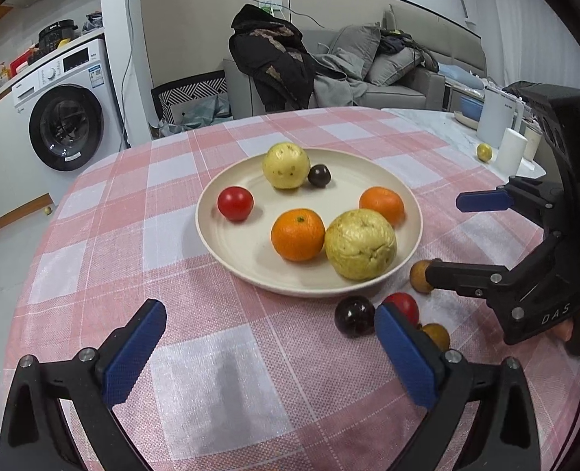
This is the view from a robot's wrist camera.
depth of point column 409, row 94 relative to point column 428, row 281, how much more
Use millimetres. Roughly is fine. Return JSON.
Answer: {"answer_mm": 1116}
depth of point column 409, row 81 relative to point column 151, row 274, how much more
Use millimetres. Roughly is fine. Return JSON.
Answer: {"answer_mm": 1189}
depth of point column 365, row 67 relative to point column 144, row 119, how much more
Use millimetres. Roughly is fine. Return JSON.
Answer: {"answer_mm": 227}
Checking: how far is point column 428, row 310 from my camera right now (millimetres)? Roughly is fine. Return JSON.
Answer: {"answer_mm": 157}
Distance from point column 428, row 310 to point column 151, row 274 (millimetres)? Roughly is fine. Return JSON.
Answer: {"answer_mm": 219}
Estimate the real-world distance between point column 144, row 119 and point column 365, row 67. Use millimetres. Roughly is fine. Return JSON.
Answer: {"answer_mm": 1326}
